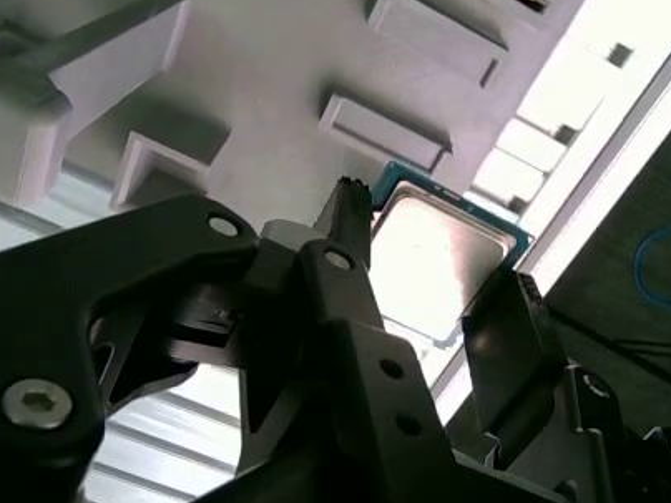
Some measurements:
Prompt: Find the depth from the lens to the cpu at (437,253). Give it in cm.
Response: 15.0 centimeters

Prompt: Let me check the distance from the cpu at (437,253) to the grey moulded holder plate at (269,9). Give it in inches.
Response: 6.7 inches

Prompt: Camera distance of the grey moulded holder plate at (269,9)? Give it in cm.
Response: 27.8 centimeters

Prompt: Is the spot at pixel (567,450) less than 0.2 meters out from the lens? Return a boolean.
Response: True

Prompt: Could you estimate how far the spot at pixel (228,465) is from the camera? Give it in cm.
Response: 42.0 centimeters

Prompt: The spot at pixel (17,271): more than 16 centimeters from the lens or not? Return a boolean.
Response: False

